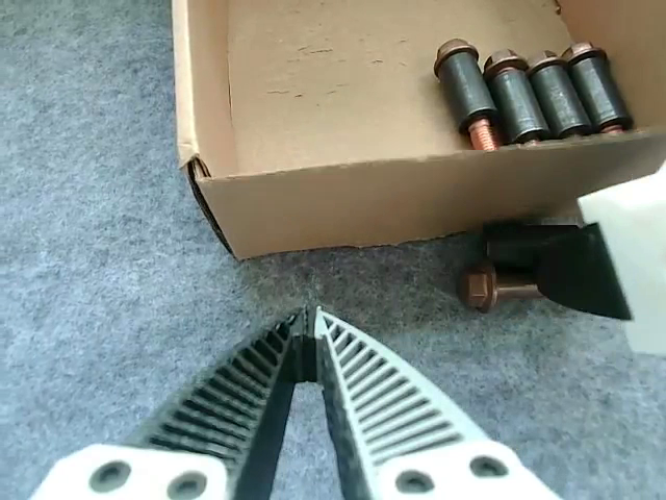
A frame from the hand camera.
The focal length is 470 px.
Q: What's the spatial distance between point 32,105 and point 615,456 in cm?
A: I'd say 27.7 centimetres.
Q: What's the range from the camera to point 615,456 in cm?
A: Approximately 15.2 centimetres.
Q: camera to point 18,455 distance pls
[cm]
A: Looks like 15.7 centimetres.
Q: For this image, is the camera closer to point 313,455 or not, when compared with point 631,242?
A: No.
Q: Which is closer to the camera if you compare point 32,105 and point 623,482?
A: Point 623,482.
Q: Q: distance between point 313,455 and point 32,397 in cm?
A: Roughly 10.1 centimetres.
Q: how far away is point 32,397 from the camera in this shot
[cm]
A: Somewhere near 16.5 centimetres.
Q: Can you measure point 631,242 to point 18,455 in cm?
A: Best guess: 19.3 centimetres.
